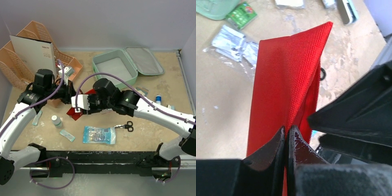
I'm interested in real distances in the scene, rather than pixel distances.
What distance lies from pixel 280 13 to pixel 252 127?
0.340 metres

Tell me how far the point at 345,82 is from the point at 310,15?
0.215 m

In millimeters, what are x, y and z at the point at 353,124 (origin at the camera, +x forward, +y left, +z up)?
(129, -44, -20)

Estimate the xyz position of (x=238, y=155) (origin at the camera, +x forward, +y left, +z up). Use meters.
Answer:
(0.334, 0.106, -0.109)

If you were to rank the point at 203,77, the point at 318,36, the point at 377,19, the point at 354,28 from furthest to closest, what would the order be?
the point at 377,19 > the point at 354,28 > the point at 203,77 > the point at 318,36

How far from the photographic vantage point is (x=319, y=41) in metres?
0.131

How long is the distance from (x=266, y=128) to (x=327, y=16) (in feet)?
1.502

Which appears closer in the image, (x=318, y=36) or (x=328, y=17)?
(x=318, y=36)

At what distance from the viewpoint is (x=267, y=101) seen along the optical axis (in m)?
0.167

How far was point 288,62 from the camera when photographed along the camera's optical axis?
0.472ft

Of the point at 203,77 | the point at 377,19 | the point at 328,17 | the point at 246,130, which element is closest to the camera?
the point at 203,77

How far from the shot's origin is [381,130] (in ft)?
0.379

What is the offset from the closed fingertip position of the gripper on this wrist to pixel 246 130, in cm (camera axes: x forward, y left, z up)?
(20.1, 9.0, -3.7)

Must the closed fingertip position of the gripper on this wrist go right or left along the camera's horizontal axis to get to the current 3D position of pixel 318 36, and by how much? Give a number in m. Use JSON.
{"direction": "right", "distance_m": 0.021}

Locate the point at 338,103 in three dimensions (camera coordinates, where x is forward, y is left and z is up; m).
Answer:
(0.146, -0.037, -0.004)

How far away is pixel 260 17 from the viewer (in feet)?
1.307

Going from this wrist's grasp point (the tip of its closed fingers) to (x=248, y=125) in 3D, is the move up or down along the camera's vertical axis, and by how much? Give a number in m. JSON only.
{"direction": "down", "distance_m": 0.028}

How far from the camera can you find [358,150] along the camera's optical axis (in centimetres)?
15.1

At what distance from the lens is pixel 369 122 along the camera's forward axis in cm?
12.4

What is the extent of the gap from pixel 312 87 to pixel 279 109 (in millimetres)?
39

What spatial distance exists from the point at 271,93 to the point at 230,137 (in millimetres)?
209

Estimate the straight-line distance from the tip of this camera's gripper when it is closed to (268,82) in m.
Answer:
0.049

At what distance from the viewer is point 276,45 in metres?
0.160

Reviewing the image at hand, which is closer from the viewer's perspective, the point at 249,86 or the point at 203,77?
the point at 203,77

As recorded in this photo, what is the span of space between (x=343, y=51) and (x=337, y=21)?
0.311 ft

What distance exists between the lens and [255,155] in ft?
0.282

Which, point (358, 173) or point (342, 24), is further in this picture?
point (342, 24)
